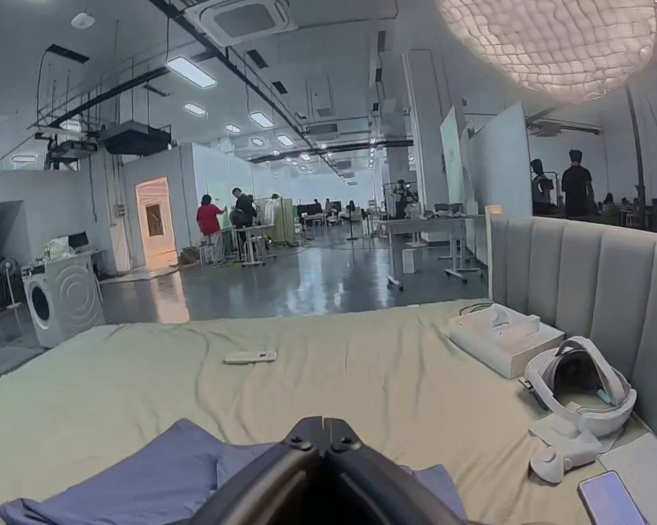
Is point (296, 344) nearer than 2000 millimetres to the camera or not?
yep

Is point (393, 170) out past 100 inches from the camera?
yep

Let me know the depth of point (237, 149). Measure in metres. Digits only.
7.729

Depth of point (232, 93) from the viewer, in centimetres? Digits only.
697.7

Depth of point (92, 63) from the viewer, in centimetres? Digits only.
465.5

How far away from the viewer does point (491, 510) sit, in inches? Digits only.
12.3

